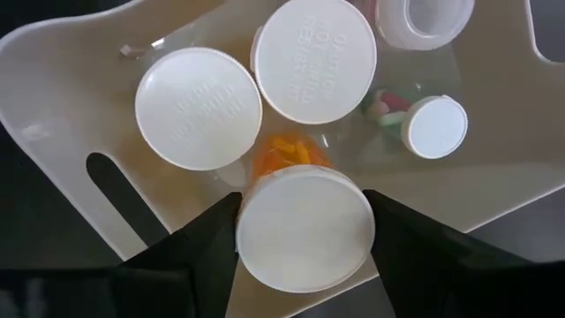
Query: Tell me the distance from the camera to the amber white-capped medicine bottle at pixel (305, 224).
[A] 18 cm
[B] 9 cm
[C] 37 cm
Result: B
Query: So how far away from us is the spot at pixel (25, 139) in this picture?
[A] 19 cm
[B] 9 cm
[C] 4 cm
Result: B
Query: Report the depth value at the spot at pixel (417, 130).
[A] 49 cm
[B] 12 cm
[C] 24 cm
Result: B
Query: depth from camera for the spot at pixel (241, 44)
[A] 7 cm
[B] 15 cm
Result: B
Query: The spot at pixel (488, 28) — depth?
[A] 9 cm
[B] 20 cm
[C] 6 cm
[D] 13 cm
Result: D
